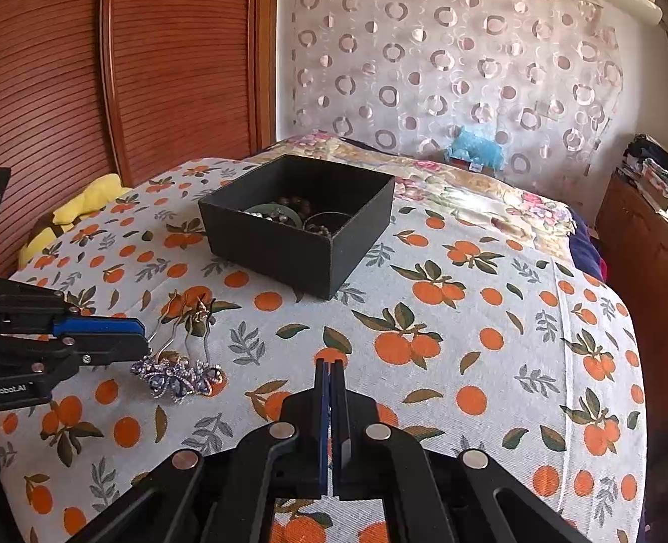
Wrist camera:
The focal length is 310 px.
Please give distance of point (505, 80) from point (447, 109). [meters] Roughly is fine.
0.46

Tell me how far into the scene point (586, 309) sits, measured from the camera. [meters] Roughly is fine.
0.23

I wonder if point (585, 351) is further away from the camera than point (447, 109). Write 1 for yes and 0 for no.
0

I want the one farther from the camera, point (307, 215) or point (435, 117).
point (435, 117)

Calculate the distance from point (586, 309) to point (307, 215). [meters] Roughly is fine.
0.30

